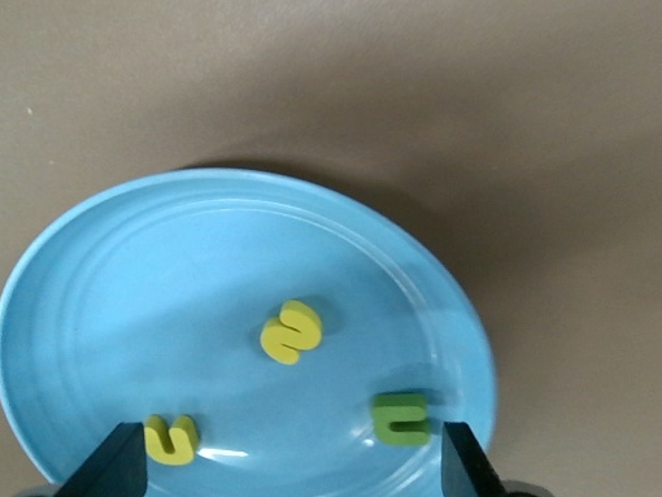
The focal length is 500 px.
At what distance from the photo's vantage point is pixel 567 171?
0.597ft

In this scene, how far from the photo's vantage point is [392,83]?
6.78 inches

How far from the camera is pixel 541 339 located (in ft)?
0.69

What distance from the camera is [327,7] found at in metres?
0.16

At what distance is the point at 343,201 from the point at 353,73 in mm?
46

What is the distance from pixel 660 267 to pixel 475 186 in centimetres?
8.2

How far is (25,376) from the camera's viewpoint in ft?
0.66

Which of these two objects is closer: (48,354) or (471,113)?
(471,113)

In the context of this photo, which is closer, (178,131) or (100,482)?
(100,482)

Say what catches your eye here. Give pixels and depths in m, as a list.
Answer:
- blue plate [77,315]: 0.202 m

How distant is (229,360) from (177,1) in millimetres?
138

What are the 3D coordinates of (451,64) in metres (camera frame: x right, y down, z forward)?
(0.041, -0.062, 0.169)

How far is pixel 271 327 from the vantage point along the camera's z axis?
0.644 ft

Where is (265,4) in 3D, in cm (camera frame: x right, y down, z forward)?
(-2.2, -8.0, 16.4)

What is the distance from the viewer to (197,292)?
0.20 metres

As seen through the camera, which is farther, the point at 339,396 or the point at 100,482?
the point at 339,396

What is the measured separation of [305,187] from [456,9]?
0.08 m

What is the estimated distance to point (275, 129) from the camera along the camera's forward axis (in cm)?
17.9
